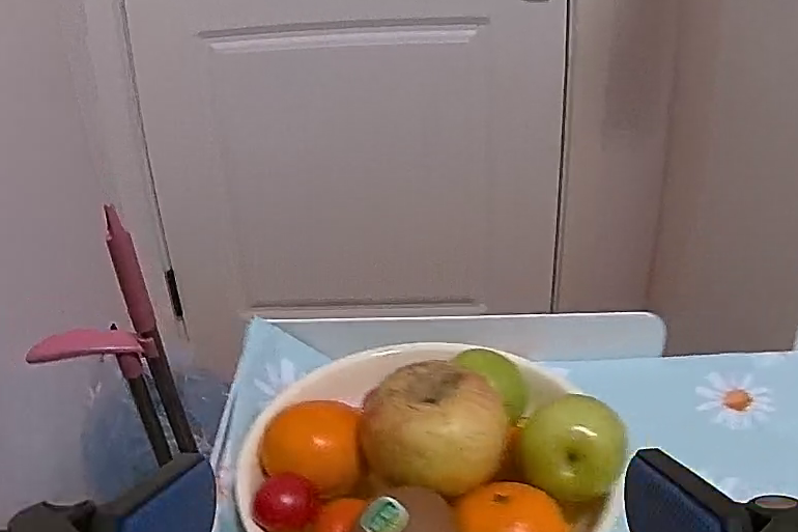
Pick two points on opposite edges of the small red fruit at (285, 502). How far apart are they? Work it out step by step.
Physical size ≈ 3.1 cm
Edge pixels: (263, 527), (306, 480)
Apparent size = √((306 - 263)² + (527 - 480)²) = 64 px
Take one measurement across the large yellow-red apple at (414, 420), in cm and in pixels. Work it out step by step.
Physical size ≈ 7.2 cm
Edge pixels: (362, 411), (510, 438)
Apparent size = √((510 - 362)² + (438 - 411)²) = 150 px
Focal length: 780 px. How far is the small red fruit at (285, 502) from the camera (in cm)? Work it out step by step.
Distance from the camera = focal length · physical size / apparent size = 780 · 3.1 / 64 = 37.8 cm
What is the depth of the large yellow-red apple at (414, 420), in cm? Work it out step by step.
Distance from the camera = focal length · physical size / apparent size = 780 · 7.2 / 150 = 37.4 cm
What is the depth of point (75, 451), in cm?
115.6
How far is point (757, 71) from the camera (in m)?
0.924
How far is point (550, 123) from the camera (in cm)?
132.1
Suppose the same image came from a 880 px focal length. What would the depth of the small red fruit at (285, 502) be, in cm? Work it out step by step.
Distance from the camera = focal length · physical size / apparent size = 880 · 3.1 / 64 = 42.6 cm
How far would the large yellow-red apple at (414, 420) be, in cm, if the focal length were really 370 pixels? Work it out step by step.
Distance from the camera = focal length · physical size / apparent size = 370 · 7.2 / 150 = 17.8 cm
